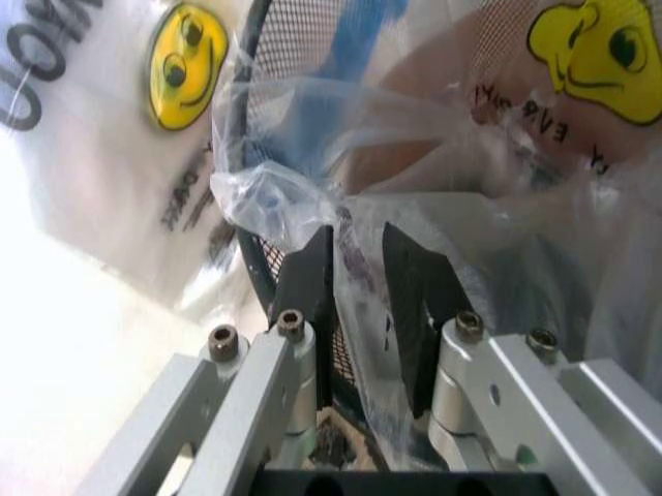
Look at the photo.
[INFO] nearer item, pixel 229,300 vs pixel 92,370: pixel 92,370
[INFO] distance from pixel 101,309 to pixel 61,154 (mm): 130
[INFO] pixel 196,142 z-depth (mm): 328
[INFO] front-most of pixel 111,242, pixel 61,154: pixel 61,154
